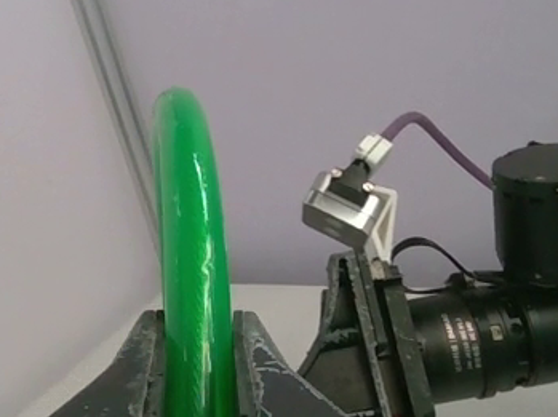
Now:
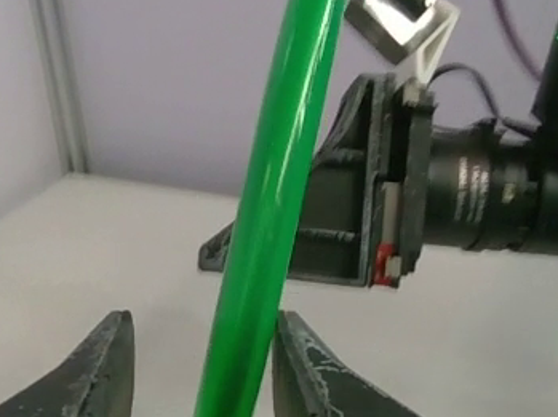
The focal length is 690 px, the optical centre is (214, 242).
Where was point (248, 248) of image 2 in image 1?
moved
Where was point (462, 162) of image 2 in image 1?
moved
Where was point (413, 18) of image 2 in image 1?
moved
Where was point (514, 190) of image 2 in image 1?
moved
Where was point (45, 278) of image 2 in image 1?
hidden
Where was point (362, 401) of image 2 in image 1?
on the gripper
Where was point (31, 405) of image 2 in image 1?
on the gripper
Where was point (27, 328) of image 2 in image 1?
out of view
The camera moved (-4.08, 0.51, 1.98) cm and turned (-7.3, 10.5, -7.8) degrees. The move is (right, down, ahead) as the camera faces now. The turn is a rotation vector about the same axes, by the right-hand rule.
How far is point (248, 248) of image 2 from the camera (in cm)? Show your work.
Same point in image 1: it moved, so can't triangulate
Depth ≈ 11.7 cm
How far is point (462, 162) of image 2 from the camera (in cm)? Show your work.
Same point in image 1: it moved, so can't triangulate
Depth ≈ 32.1 cm
